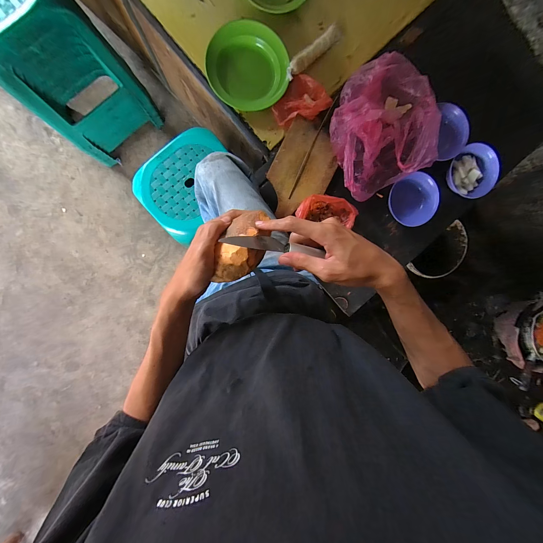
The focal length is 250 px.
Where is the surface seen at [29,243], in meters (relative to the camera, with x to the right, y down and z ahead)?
(-1.308, -0.152, 1.326)

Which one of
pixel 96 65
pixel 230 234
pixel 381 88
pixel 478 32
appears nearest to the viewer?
pixel 230 234

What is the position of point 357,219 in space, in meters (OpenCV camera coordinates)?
(0.252, -0.152, 0.715)

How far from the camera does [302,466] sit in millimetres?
198

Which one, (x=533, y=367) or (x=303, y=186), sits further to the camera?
(x=533, y=367)

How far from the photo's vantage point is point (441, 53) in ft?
2.750

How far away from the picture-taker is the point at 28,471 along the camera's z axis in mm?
1480

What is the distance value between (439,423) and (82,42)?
4.109 ft

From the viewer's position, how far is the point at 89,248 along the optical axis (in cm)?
136.3

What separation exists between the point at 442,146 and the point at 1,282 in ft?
6.954

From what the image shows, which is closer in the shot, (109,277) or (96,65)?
(96,65)

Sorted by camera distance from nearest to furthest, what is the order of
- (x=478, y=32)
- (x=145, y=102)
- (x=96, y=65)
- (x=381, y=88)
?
(x=381, y=88)
(x=478, y=32)
(x=96, y=65)
(x=145, y=102)

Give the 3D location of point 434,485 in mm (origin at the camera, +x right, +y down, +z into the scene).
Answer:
(122, 160, 184)

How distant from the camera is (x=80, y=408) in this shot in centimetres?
146.3

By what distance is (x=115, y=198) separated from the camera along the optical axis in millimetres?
1337

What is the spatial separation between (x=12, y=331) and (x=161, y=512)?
1.797 m

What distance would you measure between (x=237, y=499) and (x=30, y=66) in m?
1.166

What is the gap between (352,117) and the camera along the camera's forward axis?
613 millimetres

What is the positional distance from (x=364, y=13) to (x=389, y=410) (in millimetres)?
956

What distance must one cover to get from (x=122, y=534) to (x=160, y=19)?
966 mm

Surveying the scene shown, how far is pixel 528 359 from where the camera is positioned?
0.936 meters

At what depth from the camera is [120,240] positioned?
1370 millimetres

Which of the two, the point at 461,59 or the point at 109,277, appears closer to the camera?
the point at 461,59
